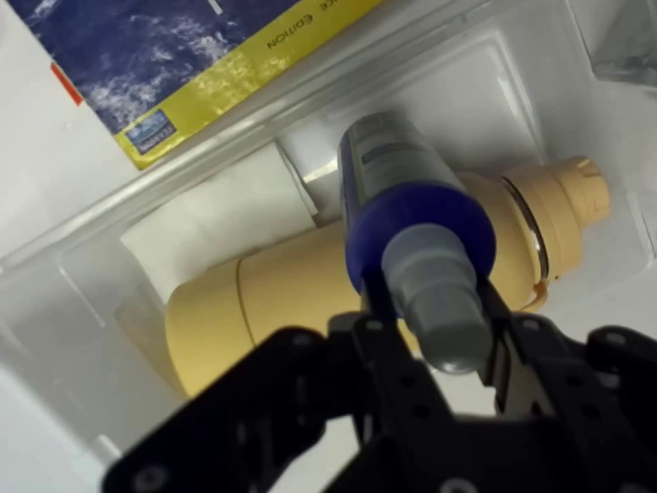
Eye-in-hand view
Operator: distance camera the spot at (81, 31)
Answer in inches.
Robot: 10.1 inches.
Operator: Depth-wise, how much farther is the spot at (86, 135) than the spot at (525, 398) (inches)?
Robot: 8.5 inches.
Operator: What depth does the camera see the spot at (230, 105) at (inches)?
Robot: 10.7 inches.
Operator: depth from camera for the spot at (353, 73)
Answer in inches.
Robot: 12.1 inches.
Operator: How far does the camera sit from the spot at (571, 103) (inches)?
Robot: 12.0 inches.
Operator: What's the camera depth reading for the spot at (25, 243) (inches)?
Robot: 13.5 inches.
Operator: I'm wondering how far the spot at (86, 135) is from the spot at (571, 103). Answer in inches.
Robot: 11.9 inches.
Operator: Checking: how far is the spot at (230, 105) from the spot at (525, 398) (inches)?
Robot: 8.7 inches.
